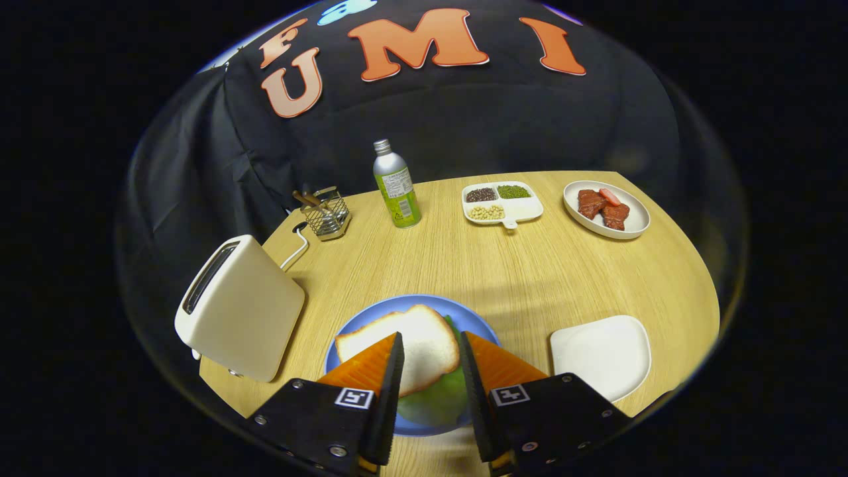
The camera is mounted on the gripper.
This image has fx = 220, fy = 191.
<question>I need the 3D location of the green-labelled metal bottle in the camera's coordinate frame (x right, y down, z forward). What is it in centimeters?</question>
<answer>(-6.6, -14.7, 36.9)</answer>
